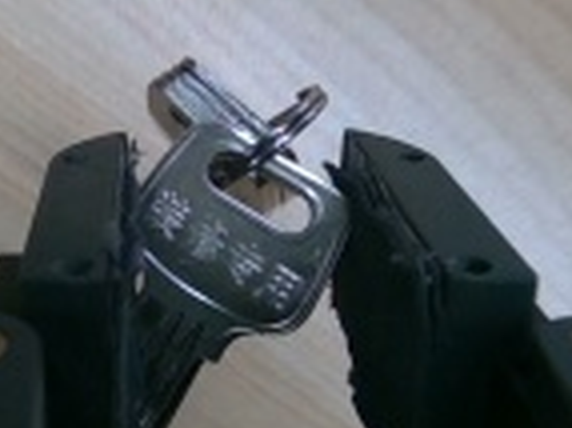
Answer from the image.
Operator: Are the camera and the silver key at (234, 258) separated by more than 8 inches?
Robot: No
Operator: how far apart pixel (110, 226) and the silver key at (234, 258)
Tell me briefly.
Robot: Straight-line distance, pixel (110, 226) to the silver key at (234, 258): 0.6 inches.
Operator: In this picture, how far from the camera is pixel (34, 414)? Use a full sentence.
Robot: Pixel (34, 414) lies at roughly 2.4 inches from the camera.
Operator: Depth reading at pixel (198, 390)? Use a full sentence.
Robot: From the lens, pixel (198, 390) is about 7.2 inches away.
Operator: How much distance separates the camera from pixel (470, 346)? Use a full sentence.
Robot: Pixel (470, 346) is at a depth of 3.1 inches.
